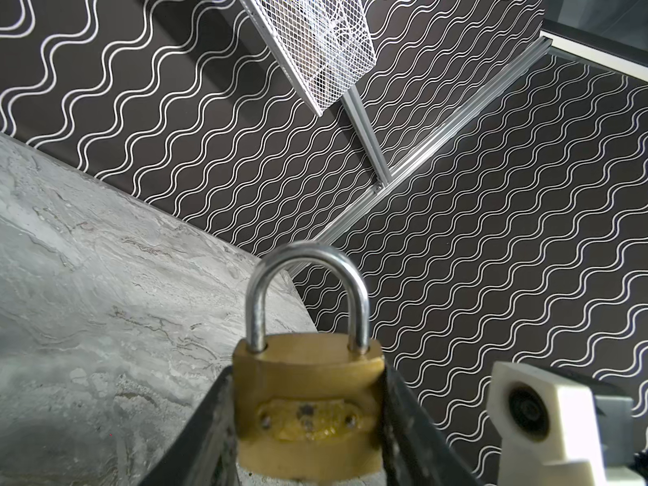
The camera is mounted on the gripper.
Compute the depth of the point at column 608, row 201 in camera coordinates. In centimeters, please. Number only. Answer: 58.6
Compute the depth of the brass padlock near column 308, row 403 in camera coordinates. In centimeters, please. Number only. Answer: 7.9
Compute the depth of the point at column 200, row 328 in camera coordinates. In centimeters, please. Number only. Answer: 37.4
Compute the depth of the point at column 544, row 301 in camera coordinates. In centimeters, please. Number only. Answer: 58.4
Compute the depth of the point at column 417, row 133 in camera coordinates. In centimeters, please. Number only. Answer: 76.6
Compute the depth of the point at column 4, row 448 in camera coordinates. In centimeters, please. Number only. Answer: 16.7
